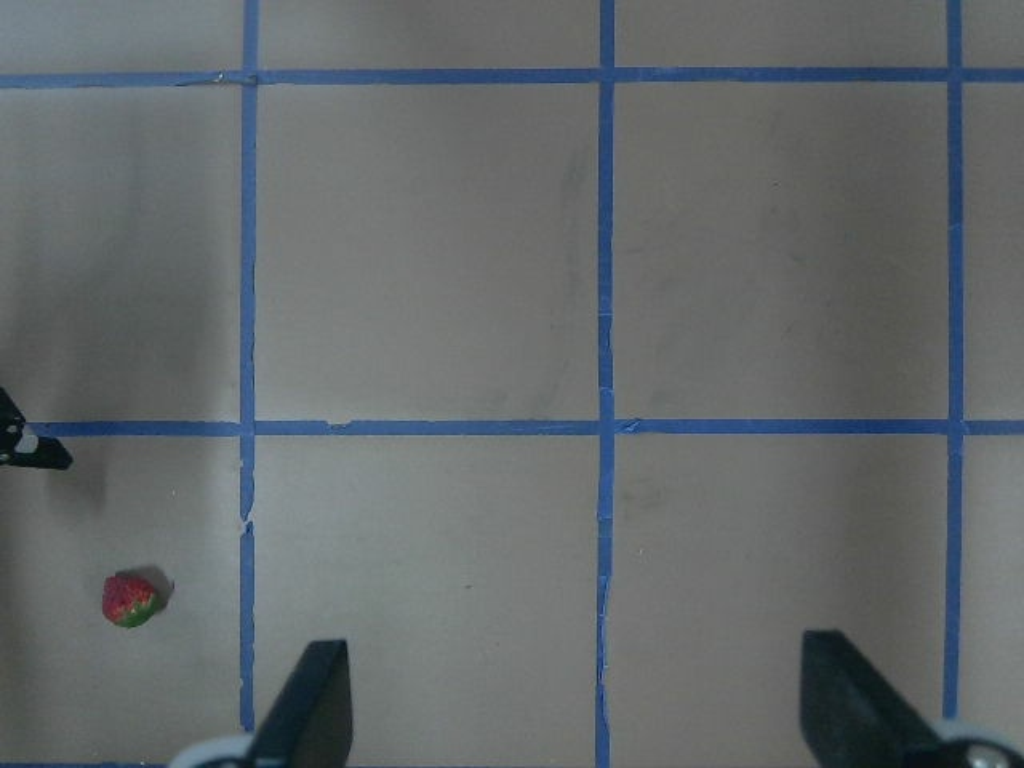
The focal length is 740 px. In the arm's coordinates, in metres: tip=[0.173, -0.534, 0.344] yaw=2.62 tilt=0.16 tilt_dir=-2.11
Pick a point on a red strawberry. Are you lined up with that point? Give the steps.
Red strawberry: pixel (130, 596)
Spot straight below the gripper: (538, 498)
Error right in the image ≈ -0.270 m
Error up in the image ≈ -0.056 m
Image right, in the arm's axes = (cos(yaw), sin(yaw)) = (cos(2.62), sin(2.62)) = (-0.867, 0.498)
Image up, in the arm's axes = (-sin(yaw), cos(yaw)) = (-0.498, -0.867)
Move = error right * image right + error up * image up = -0.270 * (-0.867, 0.498) + (-0.056) * (-0.498, -0.867) = (0.262, -0.086) m
New position = tip + move = (0.173, -0.534) + (0.262, -0.086) = (0.435, -0.620) m
Length of the move = sqrt(0.262^2 + (-0.086)^2) = 0.276 m
Lined up (within 0.02 m)? 0.276 >= 0.02, so no
